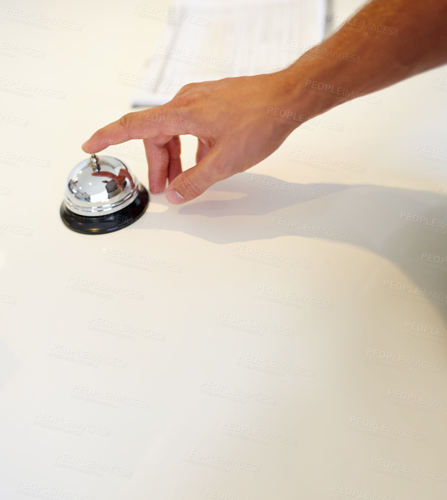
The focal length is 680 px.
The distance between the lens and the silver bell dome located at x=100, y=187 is 0.646 m.
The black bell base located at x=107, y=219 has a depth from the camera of 0.655 m.
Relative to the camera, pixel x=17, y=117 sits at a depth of 0.787 m.
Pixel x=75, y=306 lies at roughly 0.588 m from the camera.
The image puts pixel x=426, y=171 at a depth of 0.713 m.
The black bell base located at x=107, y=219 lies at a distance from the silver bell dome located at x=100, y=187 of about 0.032 m.
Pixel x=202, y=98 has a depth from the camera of 0.649 m.
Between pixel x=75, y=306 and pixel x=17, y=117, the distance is 0.303 m.
